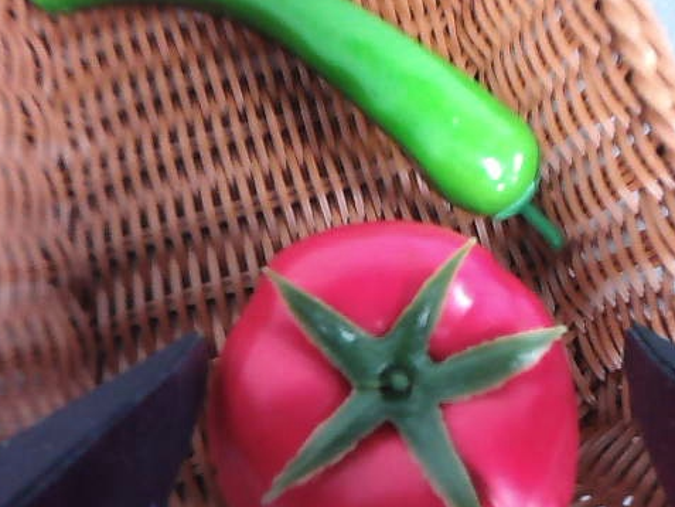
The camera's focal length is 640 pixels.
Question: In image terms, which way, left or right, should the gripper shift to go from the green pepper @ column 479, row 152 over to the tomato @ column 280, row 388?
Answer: left

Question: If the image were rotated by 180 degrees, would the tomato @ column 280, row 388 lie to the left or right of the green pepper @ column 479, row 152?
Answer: right

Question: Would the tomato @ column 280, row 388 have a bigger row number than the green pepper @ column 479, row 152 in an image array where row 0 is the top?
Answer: yes

